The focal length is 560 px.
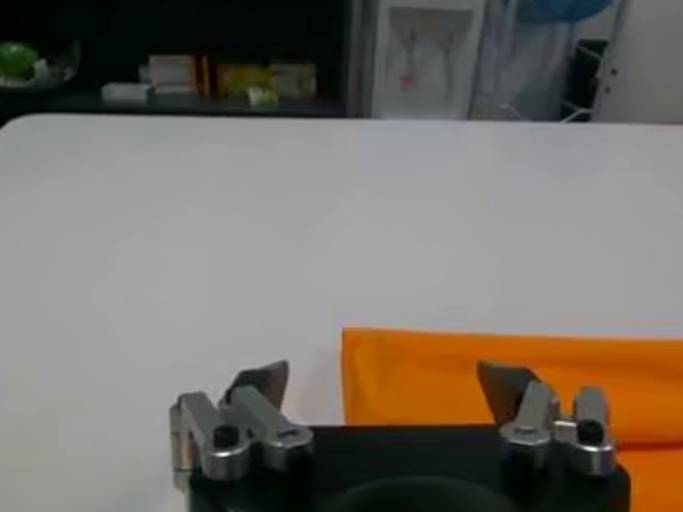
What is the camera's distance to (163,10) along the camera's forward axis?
1724 millimetres

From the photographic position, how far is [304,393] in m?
0.277

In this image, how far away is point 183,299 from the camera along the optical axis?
0.336 m

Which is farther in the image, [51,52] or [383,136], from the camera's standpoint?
[51,52]

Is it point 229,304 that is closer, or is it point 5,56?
point 229,304

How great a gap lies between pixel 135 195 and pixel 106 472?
26.0cm

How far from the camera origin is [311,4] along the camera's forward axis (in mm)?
1744

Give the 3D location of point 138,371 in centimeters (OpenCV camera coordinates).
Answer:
(-10.3, 5.9, 28.6)

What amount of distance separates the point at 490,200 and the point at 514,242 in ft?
0.227

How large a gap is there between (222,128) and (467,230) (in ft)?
0.964

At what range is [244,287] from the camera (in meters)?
0.350

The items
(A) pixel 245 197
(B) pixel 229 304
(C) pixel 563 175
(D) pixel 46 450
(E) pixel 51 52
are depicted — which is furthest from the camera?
(E) pixel 51 52

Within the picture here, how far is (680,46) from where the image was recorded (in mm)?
1940

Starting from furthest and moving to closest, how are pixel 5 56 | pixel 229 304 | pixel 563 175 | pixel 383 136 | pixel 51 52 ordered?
pixel 51 52 > pixel 5 56 > pixel 383 136 > pixel 563 175 > pixel 229 304

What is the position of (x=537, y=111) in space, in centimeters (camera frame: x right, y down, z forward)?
(72.2, -52.9, 199.9)

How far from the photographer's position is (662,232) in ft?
1.417

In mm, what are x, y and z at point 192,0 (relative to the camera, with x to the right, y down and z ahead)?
(-463, -790, 1714)

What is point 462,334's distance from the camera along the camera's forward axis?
0.999 ft

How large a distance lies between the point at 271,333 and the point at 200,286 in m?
0.064

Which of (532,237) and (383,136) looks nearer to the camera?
(532,237)

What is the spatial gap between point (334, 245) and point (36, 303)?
0.189m

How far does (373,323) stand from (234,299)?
0.281 ft

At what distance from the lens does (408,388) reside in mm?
277
